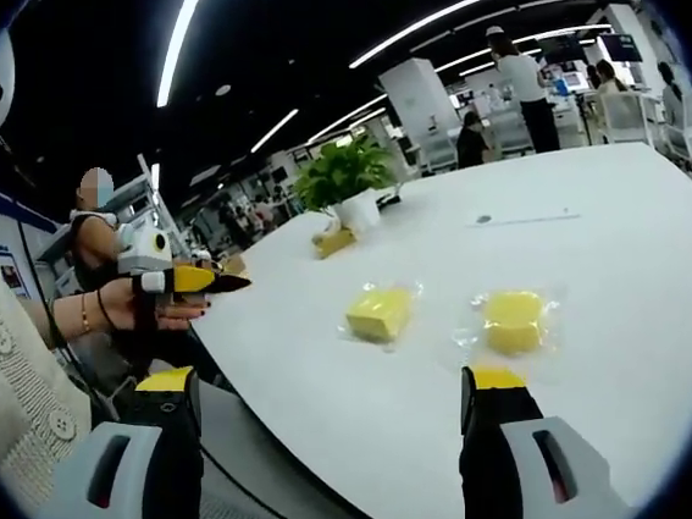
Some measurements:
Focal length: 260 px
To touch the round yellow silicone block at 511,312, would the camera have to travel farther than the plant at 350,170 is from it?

No

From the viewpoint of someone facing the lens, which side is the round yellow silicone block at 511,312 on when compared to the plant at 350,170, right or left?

Left

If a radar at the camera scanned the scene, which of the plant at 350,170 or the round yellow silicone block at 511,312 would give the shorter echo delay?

The round yellow silicone block

